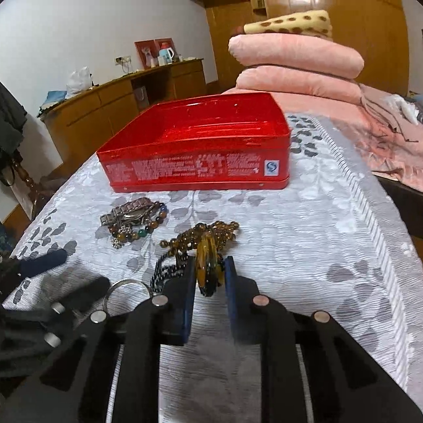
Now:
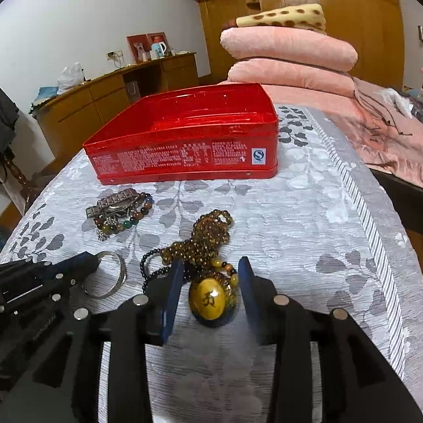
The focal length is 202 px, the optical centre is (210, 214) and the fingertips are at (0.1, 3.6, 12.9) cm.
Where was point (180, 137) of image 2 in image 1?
[195, 148]
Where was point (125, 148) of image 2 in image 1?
[139, 157]
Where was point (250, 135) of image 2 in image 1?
[263, 147]
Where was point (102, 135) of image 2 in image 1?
[116, 143]
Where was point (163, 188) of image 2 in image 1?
[177, 198]
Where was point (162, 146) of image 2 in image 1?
[177, 157]
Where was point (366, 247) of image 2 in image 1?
[374, 256]
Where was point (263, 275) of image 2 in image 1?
[276, 284]
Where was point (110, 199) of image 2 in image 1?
[124, 208]
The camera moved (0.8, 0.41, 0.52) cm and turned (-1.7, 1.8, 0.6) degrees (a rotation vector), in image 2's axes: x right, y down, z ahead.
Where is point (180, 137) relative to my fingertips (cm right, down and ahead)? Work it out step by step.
Match in image 1: (195, 148)
Lens distortion: small
Without the rotation = (195, 148) rotated by (1.7, -1.8, -0.6) degrees = (188, 141)
Shift in x = 188 - 180 = 8 px, too small to triangulate
Depth ~ 19.4 cm
Right of the camera ~ -3.0 cm
Down from the camera ~ -7.9 cm
From the fingertips = (right, down, depth) - fingertips = (-3.0, -7.9, 19.4) - (0.1, 3.6, 12.9) = (-3.1, -11.5, 6.5) cm
If I closed now, would that point be between the fingertips? no
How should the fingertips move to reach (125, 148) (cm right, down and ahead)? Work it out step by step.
Match in image 1: (139, 157)
Lens distortion: too large to triangulate
Depth ~ 21.0 cm
Right of the camera ~ -9.8 cm
Down from the camera ~ -7.6 cm
From the fingertips = (right, down, depth) - fingertips = (-9.8, -7.6, 21.0) - (0.1, 3.6, 12.9) = (-9.9, -11.2, 8.1) cm
If I closed now, would that point be between the fingertips? no
